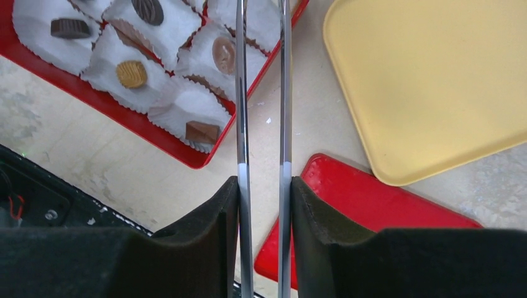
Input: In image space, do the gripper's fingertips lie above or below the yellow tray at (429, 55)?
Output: Below
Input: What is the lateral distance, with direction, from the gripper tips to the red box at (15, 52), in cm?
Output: 24.1 cm left
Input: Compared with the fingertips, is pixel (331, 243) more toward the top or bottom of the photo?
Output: Bottom
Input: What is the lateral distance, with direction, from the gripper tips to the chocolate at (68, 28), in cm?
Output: 20.2 cm left
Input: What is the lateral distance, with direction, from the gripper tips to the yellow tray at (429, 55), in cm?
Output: 16.8 cm right
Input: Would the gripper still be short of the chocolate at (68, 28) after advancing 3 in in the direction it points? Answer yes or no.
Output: Yes
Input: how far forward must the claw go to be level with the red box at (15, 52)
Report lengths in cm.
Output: 15.5 cm
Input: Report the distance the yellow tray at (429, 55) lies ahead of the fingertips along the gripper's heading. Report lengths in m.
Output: 0.171 m
